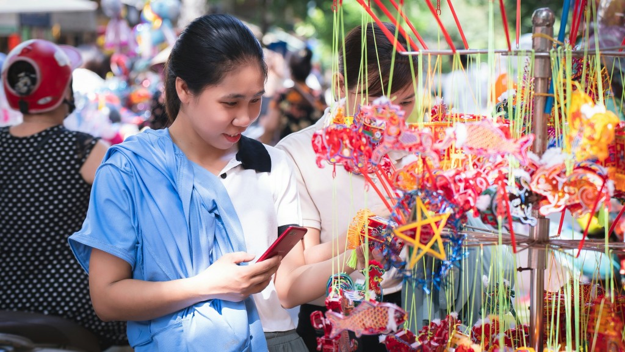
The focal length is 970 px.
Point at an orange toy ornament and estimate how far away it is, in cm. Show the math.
Position in the image: (589, 127)
Endpoints: (579, 89), (594, 157)
Apparent size = sqrt((594 - 579)**2 + (157 - 89)**2) = 70 px
Actual size ~ 10.4 cm
Depth = focal length * actual size / apparent size = 970 * 10.4 / 70 = 144.1 cm
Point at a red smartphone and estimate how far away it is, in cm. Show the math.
Position in the image: (284, 243)
Endpoints: (257, 261), (305, 227)
Apparent size = sqrt((305 - 257)**2 + (261 - 227)**2) = 59 px
Actual size ~ 10.8 cm
Depth = focal length * actual size / apparent size = 970 * 10.8 / 59 = 177.6 cm
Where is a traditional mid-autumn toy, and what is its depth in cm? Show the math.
Position in the image: (368, 319)
Endpoints: (331, 323), (407, 315)
Apparent size = sqrt((407 - 331)**2 + (323 - 315)**2) = 76 px
Actual size ~ 12.3 cm
Depth = focal length * actual size / apparent size = 970 * 12.3 / 76 = 157.0 cm
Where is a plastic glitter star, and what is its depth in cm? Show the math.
Position in the image: (423, 233)
Endpoints: (415, 264), (420, 198)
Apparent size = sqrt((420 - 415)**2 + (264 - 198)**2) = 66 px
Actual size ~ 9.9 cm
Depth = focal length * actual size / apparent size = 970 * 9.9 / 66 = 145.5 cm
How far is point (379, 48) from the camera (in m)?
2.090
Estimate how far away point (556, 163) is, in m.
1.455
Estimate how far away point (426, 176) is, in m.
1.484
